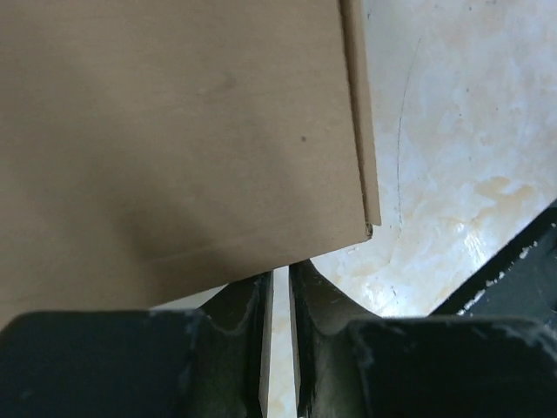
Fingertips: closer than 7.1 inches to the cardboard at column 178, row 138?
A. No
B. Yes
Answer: B. Yes
